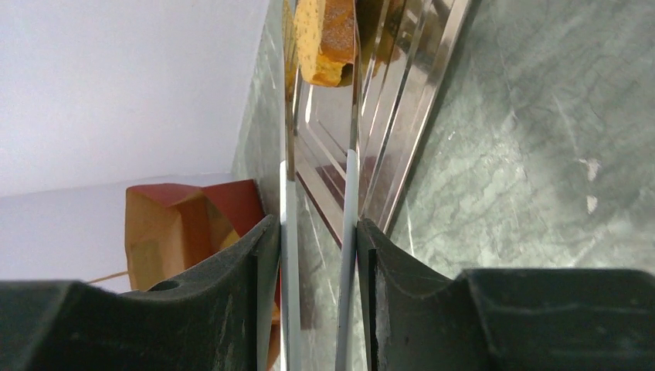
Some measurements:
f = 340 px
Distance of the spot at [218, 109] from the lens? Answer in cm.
68.4
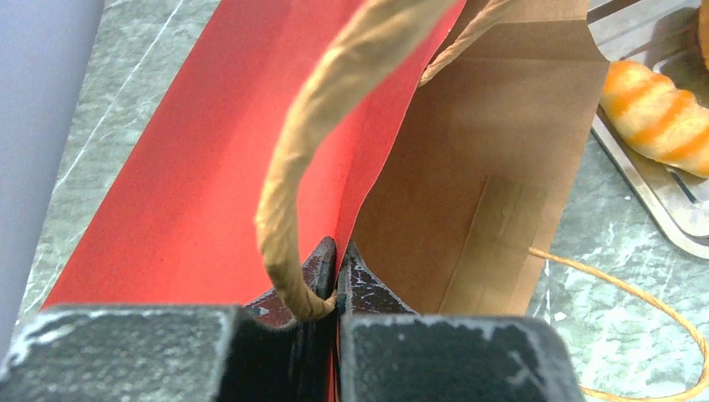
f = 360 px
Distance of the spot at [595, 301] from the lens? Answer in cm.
30.0
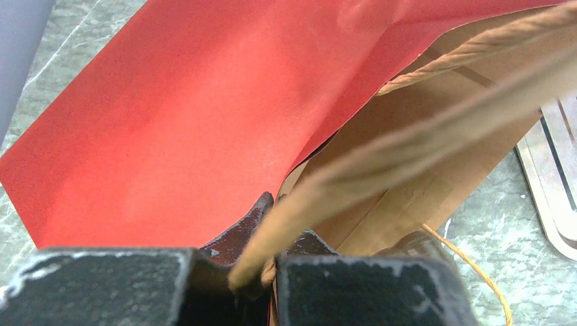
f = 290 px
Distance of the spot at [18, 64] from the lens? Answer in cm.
34.4
